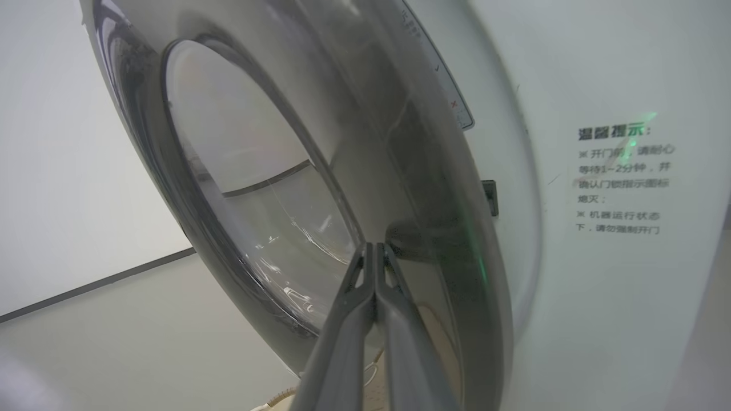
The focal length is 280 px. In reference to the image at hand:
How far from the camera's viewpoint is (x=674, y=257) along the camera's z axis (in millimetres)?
84

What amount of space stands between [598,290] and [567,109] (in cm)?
6.9

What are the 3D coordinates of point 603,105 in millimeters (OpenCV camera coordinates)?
(69, -29, 78)

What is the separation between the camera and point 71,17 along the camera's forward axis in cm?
107.8

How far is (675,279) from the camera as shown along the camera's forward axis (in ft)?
0.282

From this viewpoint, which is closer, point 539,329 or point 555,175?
point 555,175

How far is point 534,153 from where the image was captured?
9.5cm

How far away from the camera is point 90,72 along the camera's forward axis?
1.149 meters

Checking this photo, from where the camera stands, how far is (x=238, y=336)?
79.2 cm

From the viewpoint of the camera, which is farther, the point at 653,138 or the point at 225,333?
the point at 225,333

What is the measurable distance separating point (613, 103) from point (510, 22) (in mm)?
38

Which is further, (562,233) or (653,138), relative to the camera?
(562,233)

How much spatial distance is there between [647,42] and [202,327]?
3.578ft

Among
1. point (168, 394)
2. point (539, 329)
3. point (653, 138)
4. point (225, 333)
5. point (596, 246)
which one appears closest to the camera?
point (653, 138)

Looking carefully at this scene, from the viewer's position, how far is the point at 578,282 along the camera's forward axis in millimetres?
105

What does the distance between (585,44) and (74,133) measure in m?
1.720

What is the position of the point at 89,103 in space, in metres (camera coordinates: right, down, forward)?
(-1.205, -0.442, 1.157)

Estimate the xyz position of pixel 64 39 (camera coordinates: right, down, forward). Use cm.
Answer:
(-127.4, -70.0, 108.7)

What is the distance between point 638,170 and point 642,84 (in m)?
0.025

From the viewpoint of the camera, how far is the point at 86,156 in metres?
1.137

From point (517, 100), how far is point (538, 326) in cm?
9.8

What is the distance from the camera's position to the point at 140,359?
2.625 feet

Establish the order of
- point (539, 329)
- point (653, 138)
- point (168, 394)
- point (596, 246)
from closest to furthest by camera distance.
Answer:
point (653, 138)
point (596, 246)
point (539, 329)
point (168, 394)
